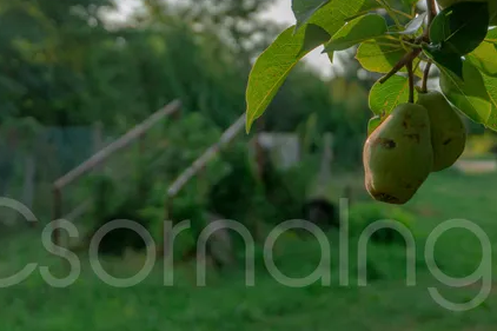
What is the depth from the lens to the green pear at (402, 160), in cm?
58.9
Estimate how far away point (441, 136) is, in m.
0.633
